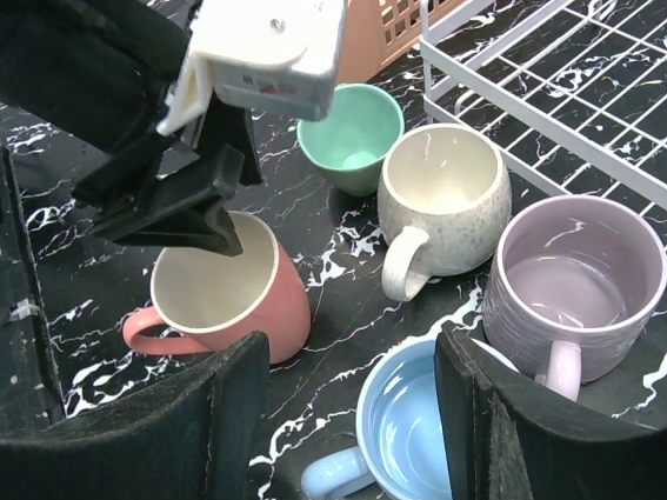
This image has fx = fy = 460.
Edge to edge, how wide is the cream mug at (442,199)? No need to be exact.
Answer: 9 centimeters
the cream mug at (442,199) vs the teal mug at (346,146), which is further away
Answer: The teal mug
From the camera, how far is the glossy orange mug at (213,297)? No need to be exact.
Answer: 31 centimeters
